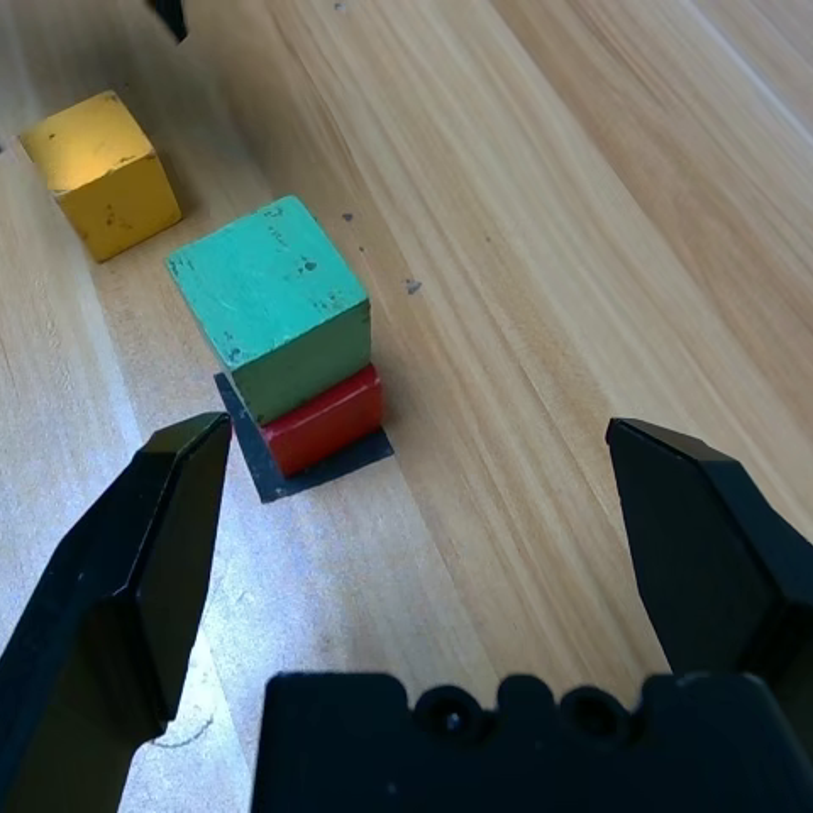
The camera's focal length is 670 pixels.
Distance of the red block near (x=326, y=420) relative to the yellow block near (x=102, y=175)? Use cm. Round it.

13 cm.

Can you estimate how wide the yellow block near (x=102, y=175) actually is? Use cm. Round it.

4 cm.

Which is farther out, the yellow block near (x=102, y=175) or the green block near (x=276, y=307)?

The yellow block.

